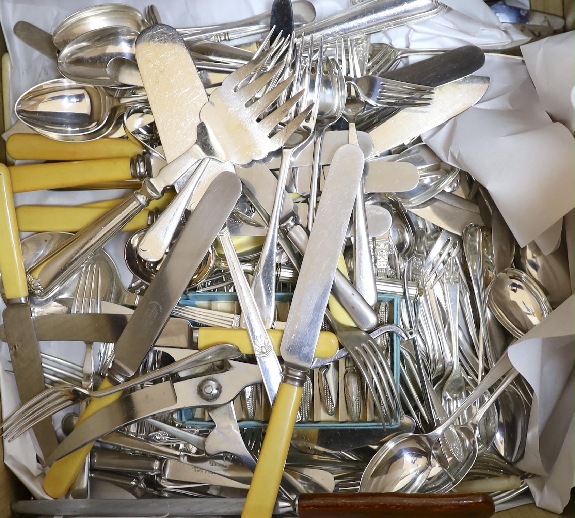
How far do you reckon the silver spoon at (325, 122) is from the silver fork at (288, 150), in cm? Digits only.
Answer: 3.5
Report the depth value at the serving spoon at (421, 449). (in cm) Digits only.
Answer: 44.5
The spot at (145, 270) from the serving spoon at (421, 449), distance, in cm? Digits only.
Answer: 22.6
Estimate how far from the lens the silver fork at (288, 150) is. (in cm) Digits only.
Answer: 46.1
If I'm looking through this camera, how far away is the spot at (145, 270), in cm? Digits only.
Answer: 47.1
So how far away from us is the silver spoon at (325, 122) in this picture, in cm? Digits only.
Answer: 47.0
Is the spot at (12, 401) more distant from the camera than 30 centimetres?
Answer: yes
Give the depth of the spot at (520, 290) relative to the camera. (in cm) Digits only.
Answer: 45.9
